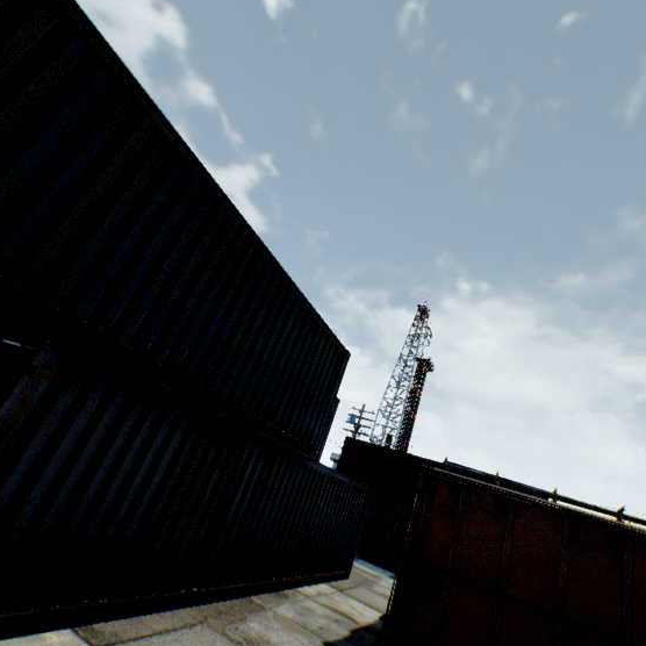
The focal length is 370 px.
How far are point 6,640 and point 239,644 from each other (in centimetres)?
301

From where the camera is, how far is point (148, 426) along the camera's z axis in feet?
17.3

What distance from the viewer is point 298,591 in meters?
9.00

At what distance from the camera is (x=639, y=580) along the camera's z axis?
5485 millimetres

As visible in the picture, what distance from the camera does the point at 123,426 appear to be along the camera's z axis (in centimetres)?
496

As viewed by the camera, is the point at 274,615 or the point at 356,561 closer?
the point at 274,615

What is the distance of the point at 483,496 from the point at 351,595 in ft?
20.2

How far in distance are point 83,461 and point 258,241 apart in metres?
4.20

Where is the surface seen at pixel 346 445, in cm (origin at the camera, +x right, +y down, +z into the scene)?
(166, 840, 2485)

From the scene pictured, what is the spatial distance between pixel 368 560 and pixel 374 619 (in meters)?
9.89

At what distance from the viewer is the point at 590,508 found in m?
7.29

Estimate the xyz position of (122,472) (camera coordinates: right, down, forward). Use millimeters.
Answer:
(-2661, 2010, 5002)

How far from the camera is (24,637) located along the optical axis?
4104 millimetres

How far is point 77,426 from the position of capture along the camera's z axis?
4462 mm

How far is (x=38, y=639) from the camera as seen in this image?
163 inches

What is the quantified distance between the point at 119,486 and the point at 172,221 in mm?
3624

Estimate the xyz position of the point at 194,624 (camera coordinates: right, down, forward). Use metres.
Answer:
(-1.97, 4.67, 5.65)

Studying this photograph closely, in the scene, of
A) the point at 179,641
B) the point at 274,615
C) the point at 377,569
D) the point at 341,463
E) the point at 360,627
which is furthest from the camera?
the point at 341,463

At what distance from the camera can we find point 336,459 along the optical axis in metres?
51.3

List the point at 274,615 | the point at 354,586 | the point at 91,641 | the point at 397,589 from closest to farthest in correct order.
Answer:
the point at 91,641
the point at 397,589
the point at 274,615
the point at 354,586

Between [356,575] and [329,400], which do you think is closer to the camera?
[329,400]

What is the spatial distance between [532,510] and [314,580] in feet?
22.2

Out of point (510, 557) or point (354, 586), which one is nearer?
point (510, 557)
